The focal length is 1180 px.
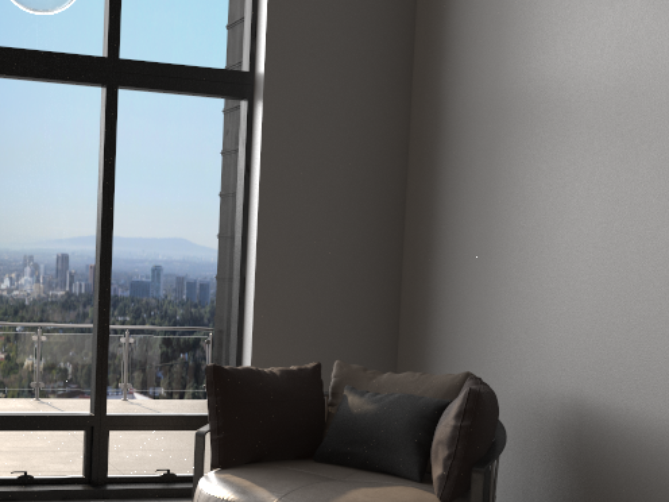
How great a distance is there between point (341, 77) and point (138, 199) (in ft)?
4.62

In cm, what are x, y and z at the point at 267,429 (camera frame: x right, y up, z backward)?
(-32, -87, -568)

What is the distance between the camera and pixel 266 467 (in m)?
5.55

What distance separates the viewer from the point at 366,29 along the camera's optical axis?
7.21 metres

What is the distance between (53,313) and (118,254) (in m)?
0.52

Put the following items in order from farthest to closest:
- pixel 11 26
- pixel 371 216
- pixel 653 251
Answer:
pixel 371 216, pixel 11 26, pixel 653 251

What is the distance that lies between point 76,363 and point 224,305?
0.97 metres

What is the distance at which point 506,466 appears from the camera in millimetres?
6107

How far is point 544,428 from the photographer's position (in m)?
5.82

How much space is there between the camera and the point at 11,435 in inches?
260

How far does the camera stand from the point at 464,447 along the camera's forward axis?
16.5 ft

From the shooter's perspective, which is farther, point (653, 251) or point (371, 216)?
point (371, 216)

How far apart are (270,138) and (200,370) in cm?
144

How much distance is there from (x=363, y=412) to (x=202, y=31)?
266 cm

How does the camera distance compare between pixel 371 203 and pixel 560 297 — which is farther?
pixel 371 203

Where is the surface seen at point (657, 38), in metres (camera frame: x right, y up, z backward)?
(1.36, 0.89, -5.26)

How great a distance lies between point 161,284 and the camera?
698 cm

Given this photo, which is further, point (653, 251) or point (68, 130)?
point (68, 130)

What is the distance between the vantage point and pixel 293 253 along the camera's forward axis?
277 inches

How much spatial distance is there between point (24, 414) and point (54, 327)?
0.54 m

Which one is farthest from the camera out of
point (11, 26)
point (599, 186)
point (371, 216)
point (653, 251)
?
point (371, 216)

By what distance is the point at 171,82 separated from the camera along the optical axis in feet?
22.6

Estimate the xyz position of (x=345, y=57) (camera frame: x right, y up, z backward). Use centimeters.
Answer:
(6, 114, -716)
